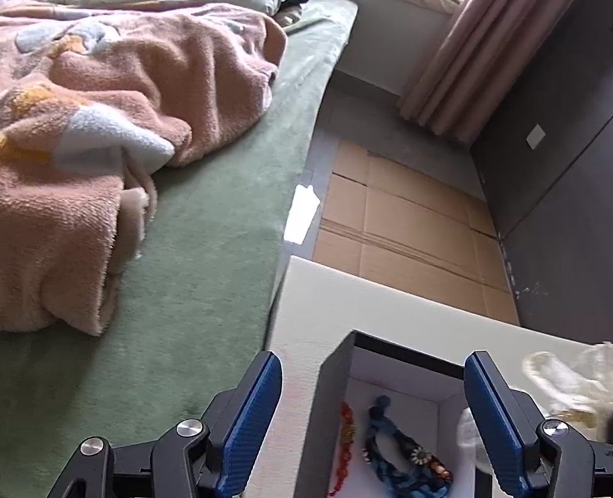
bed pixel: (182, 267)
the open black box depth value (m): 0.166
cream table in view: Yes
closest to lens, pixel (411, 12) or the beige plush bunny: Not found
